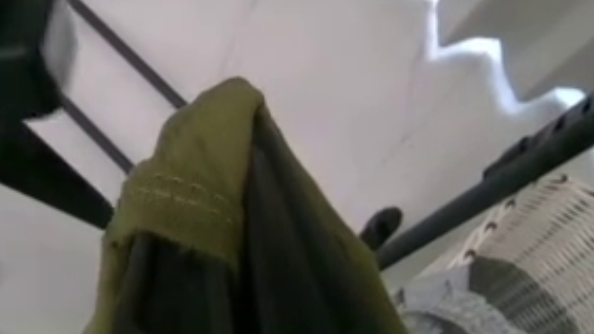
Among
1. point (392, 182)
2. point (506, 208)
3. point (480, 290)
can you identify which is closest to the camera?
point (506, 208)

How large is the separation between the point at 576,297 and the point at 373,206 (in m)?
0.409

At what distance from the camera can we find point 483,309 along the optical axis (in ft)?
1.695

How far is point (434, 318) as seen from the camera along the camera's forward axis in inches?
20.66

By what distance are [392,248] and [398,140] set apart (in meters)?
0.441

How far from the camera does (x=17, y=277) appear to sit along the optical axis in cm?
92.2

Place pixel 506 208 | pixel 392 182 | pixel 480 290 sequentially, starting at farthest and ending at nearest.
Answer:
1. pixel 392 182
2. pixel 480 290
3. pixel 506 208

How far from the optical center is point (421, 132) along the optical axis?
1.275 m

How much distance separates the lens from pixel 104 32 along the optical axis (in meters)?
1.133

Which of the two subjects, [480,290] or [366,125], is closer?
[480,290]

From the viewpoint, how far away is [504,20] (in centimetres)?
131.8

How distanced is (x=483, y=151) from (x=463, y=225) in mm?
592

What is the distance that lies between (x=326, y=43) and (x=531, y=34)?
357mm

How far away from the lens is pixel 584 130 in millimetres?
581

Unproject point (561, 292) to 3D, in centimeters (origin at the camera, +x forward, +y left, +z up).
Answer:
(82.6, -28.4, -13.8)

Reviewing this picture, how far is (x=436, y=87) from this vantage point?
52.39 inches

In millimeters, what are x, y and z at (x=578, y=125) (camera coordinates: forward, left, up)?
(586, -215, 33)

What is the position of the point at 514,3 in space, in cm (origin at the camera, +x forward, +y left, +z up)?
(128.0, -37.0, 28.7)

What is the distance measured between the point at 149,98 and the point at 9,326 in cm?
43.0

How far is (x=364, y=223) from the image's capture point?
3.790 ft

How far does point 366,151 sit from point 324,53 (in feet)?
0.656

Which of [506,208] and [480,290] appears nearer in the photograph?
[506,208]
